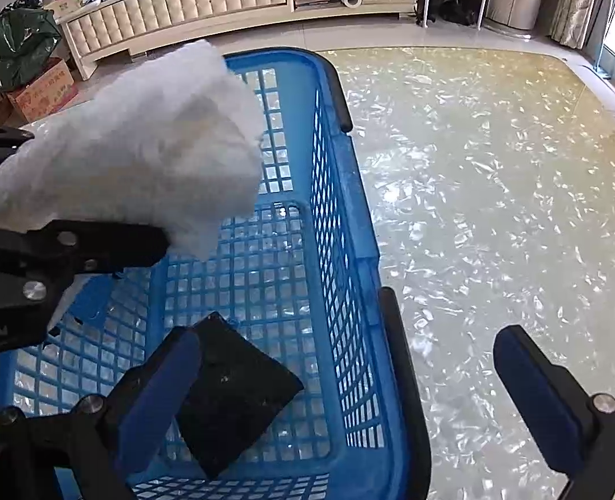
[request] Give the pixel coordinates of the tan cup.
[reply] can't see any tan cup
[request] Locate the black folded cloth with one point.
[reply] <238, 404>
[request] depth from camera for the point at <120, 57>
A rough figure will do.
[reply] 139cm
[request] Now find how far the point at <546, 2> is from the glossy yellow-white marbled table at <518, 208>. A rough figure will do.
[reply] 177cm
